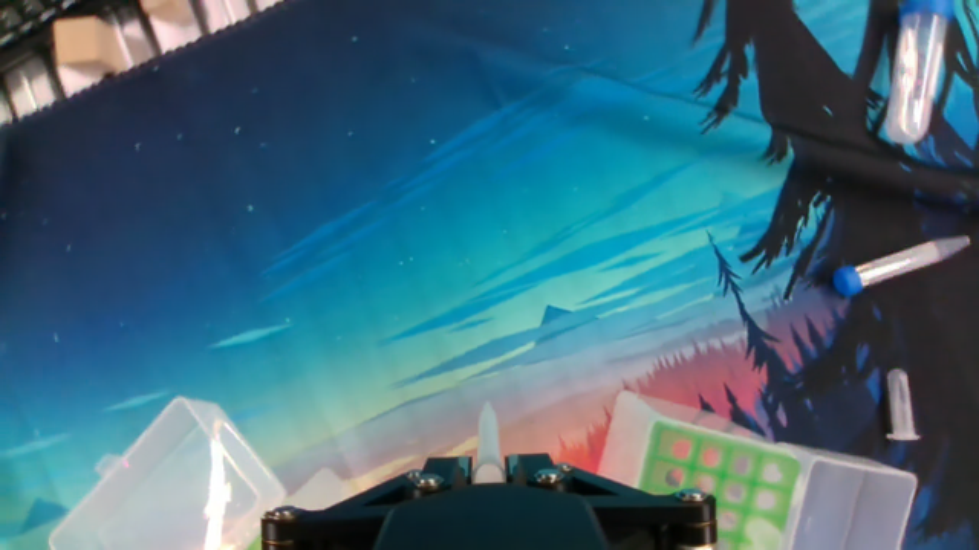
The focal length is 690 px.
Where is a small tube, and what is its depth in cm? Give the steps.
Position in the image: (898, 388)
Endpoints: (903, 370), (903, 440)
Apparent size = 440 − 370 = 70 px
True size ≈ 5.3 cm
Depth = focal length × true size ÷ apparent size = 690 × 5.3 ÷ 70 = 52.2 cm
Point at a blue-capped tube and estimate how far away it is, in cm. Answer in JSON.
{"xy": [915, 58], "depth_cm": 51.2}
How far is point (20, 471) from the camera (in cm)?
52.9
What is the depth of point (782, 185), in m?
0.53
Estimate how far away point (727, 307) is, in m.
0.53
